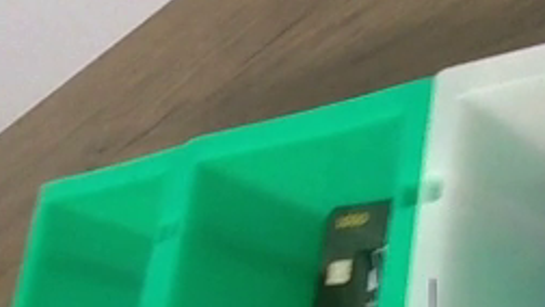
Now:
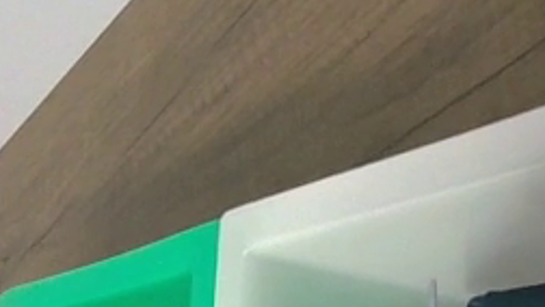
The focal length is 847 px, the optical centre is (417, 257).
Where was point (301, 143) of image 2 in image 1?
[428, 62]
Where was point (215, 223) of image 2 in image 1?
[429, 78]
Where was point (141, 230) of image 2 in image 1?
hidden
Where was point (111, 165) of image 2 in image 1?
[227, 73]
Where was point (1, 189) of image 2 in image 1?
[100, 90]
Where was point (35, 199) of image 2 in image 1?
[140, 100]
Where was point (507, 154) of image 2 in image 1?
out of view
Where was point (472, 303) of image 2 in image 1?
out of view
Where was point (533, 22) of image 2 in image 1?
out of view
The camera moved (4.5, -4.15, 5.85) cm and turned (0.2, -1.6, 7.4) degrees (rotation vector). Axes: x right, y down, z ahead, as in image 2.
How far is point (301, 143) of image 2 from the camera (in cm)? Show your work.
Same point in image 1: (428, 62)
Lens distortion: small
Without the rotation = (428, 62) rotated by (-0.2, 1.6, -7.4) degrees = (427, 64)
Parallax in x = 427 − 301 = 126 px
Pixels from centre = 427 − 417 = 10 px
Depth = (focal length × move right − pixels from centre × move ahead) / parallax = (847 × 4.5 − 10 × 5.85) / 126 = (3811.5 − 58.5) / 126 = 3753 / 126 = 29.8 cm
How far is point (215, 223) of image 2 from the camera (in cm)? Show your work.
Same point in image 1: (429, 78)
Lens distortion: small
Without the rotation = (429, 78) rotated by (-0.2, 1.6, -7.4) degrees = (430, 79)
Parallax in x = 430 − 215 = 215 px
Pixels from centre = 430 − 417 = 13 px
Depth = (focal length × move right − pixels from centre × move ahead) / parallax = (847 × 4.5 − 13 × 5.85) / 215 = (3811.5 − 76.05) / 215 = 3735.45 / 215 = 17.4 cm
